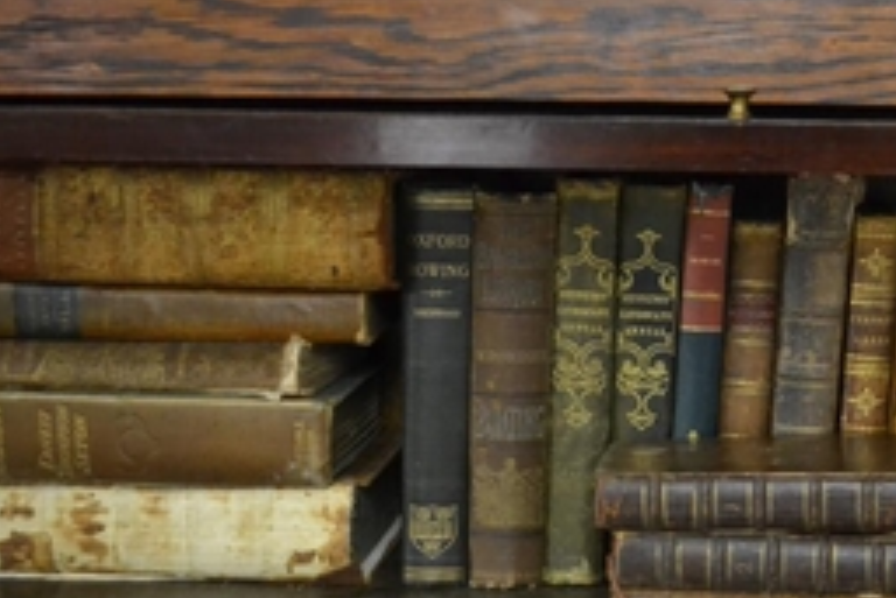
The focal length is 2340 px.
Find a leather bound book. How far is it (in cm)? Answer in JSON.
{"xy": [579, 375], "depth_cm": 110.7}
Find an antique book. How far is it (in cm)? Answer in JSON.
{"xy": [152, 225], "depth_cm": 108.1}
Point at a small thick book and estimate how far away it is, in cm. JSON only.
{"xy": [778, 484], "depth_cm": 104.9}
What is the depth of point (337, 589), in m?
1.11
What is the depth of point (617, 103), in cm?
101.3
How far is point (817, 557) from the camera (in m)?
1.05
